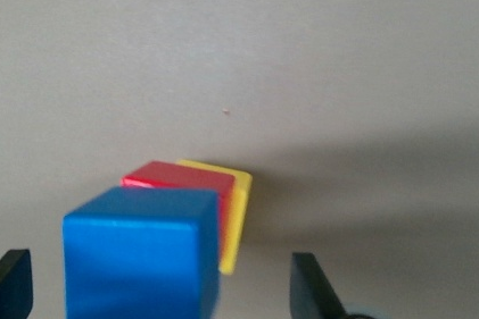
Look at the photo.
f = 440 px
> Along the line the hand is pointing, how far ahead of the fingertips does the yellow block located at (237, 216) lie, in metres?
0.087 metres
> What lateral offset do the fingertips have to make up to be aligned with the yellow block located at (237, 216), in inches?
Right: 1.4 inches
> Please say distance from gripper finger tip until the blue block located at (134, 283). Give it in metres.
0.029 metres
